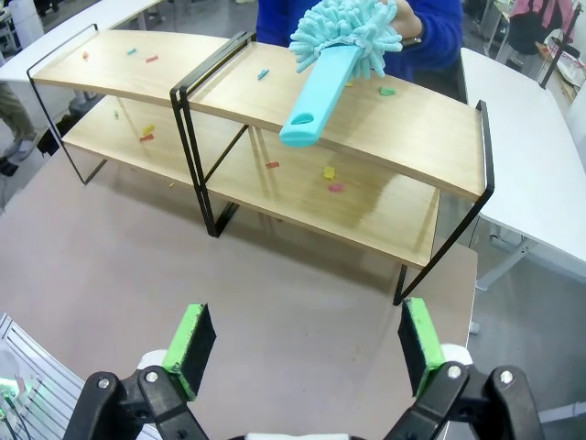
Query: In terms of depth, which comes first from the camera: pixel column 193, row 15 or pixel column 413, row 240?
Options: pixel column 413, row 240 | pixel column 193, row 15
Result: pixel column 413, row 240
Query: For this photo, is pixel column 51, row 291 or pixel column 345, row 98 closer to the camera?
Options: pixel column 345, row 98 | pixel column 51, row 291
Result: pixel column 345, row 98
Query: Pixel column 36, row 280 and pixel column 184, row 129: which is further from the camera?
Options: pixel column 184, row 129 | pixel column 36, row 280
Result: pixel column 36, row 280
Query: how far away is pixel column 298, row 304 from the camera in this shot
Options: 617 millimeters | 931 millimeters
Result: 617 millimeters
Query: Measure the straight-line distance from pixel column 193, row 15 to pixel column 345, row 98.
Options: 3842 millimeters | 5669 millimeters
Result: 3842 millimeters
